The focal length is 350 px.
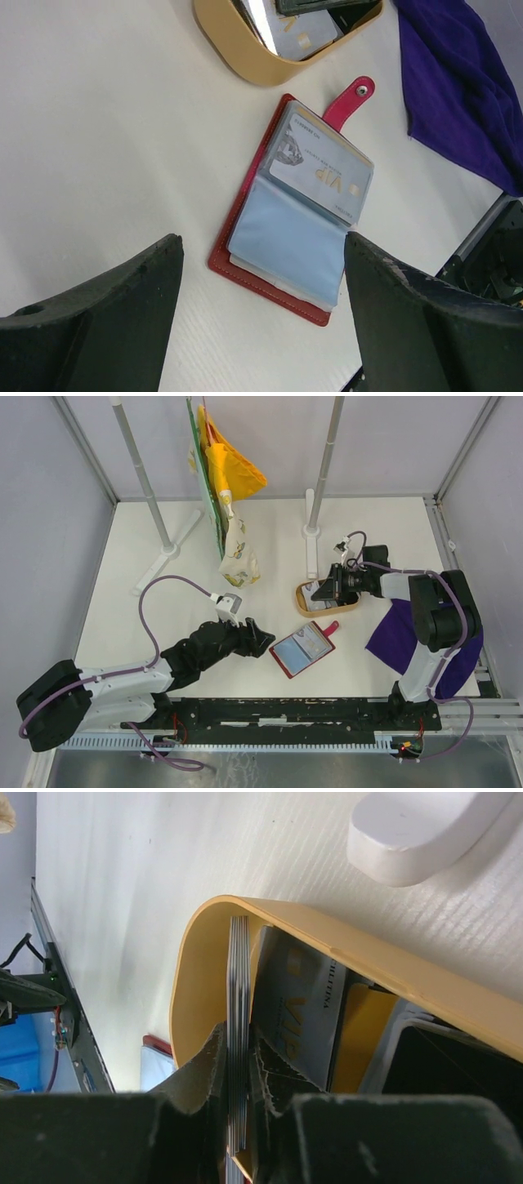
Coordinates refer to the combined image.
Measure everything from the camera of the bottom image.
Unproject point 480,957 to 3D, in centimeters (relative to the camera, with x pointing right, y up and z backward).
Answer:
(6.8, 0.9, -11.2)

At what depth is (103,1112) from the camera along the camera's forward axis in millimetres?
32

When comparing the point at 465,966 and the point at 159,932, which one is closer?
the point at 465,966

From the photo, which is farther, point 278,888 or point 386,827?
point 278,888

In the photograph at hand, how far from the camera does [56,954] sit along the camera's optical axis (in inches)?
22.39

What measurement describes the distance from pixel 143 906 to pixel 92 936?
0.160 meters

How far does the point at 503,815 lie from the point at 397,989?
0.063 metres

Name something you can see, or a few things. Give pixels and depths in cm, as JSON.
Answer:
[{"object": "wooden tray", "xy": [421, 983], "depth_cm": 9.4}]

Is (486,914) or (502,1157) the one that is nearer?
(502,1157)

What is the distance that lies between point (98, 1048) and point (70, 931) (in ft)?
0.609

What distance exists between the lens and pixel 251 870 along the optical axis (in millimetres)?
190

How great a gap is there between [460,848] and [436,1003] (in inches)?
2.05

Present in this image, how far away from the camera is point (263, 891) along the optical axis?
0.604 feet

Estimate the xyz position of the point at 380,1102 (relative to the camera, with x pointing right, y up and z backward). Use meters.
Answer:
(0.011, -0.011, -0.034)

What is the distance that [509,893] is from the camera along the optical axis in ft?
0.346

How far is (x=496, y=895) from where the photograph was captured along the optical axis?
0.354 ft

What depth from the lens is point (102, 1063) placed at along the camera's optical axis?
43.2 centimetres

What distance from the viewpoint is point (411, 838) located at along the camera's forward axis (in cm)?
9.9
